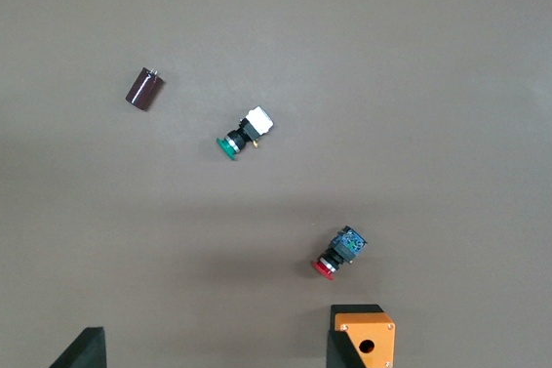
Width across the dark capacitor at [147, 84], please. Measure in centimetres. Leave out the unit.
3
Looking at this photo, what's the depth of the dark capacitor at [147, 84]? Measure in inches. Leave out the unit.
20
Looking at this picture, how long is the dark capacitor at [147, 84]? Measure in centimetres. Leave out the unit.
5
